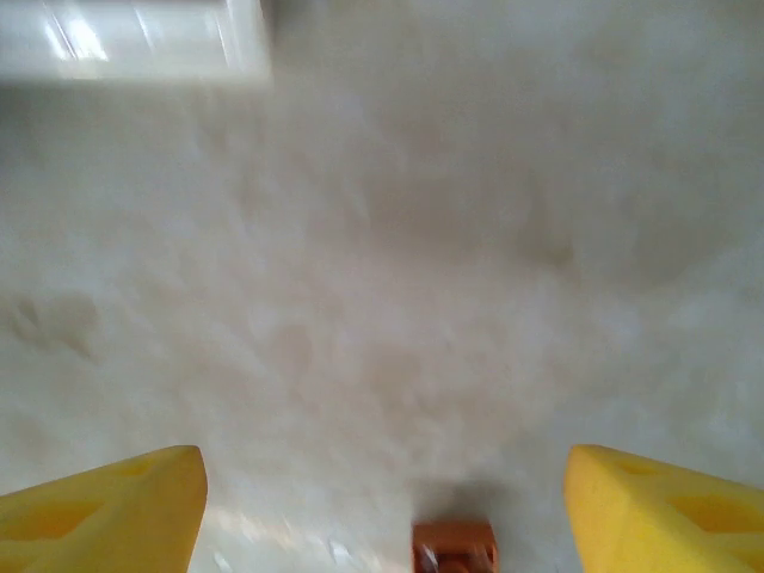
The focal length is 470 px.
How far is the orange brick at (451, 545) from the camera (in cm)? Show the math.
Physical span ≈ 3.0 cm
Opposite edges: (412, 545), (496, 545)
Apparent span = 496 − 412 = 84 px
Distance from the camera = focal length × physical span / apparent span = 470 × 3.0 / 84 = 16.8 cm
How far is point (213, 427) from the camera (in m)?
0.203
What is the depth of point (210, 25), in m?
0.160
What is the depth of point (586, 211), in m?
0.191
